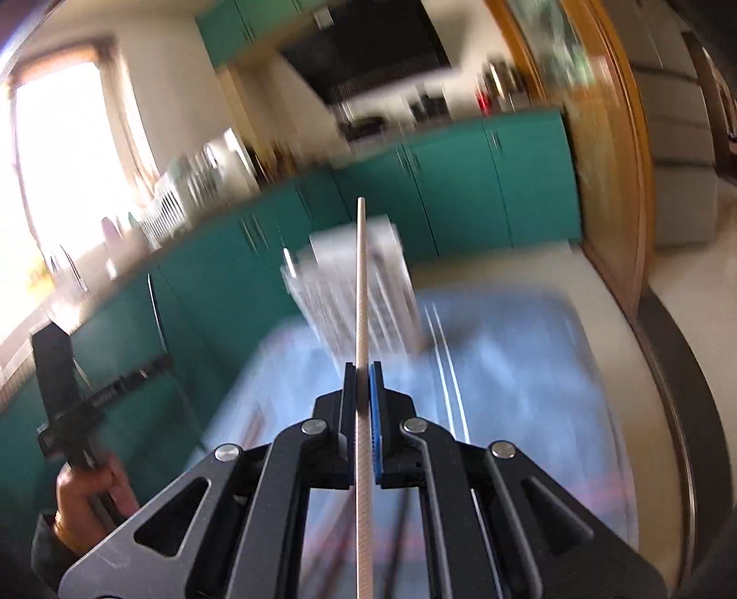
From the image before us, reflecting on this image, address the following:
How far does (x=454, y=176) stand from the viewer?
126.3cm

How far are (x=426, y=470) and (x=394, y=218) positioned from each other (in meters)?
1.528

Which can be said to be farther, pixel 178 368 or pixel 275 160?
pixel 275 160

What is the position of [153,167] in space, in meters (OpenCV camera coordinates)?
(-1.052, -0.656, 1.012)

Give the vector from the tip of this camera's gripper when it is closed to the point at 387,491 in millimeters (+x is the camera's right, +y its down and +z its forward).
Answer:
(21, 147, 96)

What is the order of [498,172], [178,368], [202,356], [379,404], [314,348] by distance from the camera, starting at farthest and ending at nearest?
[498,172] → [202,356] → [178,368] → [314,348] → [379,404]

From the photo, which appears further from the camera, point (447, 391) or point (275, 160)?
point (275, 160)

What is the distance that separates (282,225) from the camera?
1063 mm

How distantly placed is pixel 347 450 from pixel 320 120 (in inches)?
83.55

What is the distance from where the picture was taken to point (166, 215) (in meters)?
0.797

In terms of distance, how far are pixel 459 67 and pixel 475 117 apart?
0.640 meters

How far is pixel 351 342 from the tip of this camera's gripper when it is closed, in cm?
24.4

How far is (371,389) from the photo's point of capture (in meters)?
0.108

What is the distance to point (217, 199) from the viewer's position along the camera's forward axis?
0.878m

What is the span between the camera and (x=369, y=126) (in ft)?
4.627

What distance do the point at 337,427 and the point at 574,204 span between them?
1.583 m

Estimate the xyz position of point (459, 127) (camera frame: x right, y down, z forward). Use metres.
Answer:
(0.448, -0.810, 1.112)

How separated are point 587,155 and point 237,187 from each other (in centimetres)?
149.3

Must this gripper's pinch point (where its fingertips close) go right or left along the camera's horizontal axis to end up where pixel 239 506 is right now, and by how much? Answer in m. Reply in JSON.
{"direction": "left", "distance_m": 0.034}

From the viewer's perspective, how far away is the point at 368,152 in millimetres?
1323

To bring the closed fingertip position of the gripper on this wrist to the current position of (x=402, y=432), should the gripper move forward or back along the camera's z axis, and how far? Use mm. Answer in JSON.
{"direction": "back", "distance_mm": 50}

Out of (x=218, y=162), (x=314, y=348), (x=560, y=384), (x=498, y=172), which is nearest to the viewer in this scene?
(x=560, y=384)

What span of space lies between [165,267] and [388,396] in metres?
0.744

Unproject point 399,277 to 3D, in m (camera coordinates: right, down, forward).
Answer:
(0.039, -0.024, 0.309)

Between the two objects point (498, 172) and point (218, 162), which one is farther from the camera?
point (498, 172)

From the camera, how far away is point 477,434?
0.791ft

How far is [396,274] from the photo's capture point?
11.96 inches
